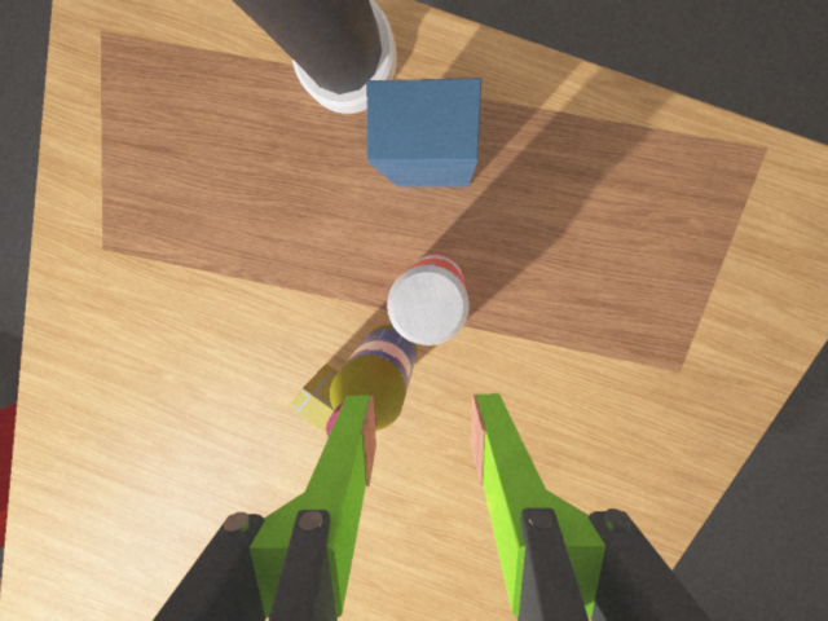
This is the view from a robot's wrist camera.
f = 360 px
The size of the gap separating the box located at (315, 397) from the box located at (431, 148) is 7.8 inches.
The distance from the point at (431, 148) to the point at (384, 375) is 6.1 inches.
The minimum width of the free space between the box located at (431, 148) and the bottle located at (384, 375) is 5.4 inches.
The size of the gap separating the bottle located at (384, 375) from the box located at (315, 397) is 1.0 inches.
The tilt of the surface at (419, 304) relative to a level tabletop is 0 deg.
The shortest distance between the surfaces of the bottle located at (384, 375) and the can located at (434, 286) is 1.4 inches.
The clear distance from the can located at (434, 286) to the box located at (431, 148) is 2.5 inches.
